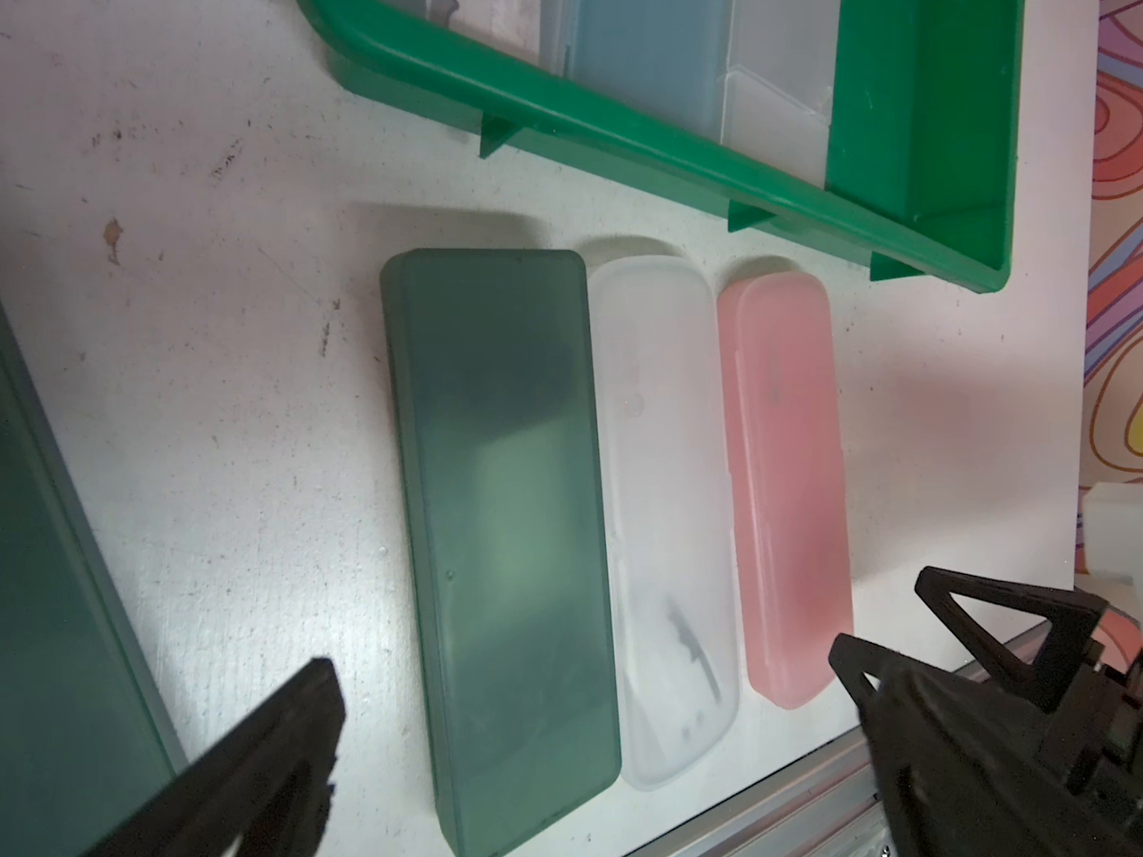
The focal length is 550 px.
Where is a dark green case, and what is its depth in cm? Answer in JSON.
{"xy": [489, 315], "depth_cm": 18.3}
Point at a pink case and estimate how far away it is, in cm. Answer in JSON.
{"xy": [774, 312], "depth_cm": 27.7}
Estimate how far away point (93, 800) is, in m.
0.133
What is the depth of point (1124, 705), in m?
0.217
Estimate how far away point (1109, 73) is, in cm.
62.1
